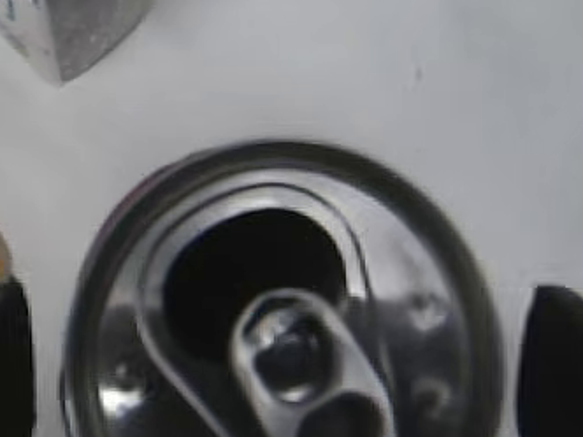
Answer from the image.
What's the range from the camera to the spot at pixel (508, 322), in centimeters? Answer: 27.4 cm
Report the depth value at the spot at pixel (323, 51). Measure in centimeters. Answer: 27.7 cm
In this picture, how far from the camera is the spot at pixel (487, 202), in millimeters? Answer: 279 mm
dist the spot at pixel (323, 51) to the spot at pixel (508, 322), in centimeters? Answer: 10.2 cm
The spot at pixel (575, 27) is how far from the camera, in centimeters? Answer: 30.1 cm
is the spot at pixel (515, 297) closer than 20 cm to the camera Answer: no
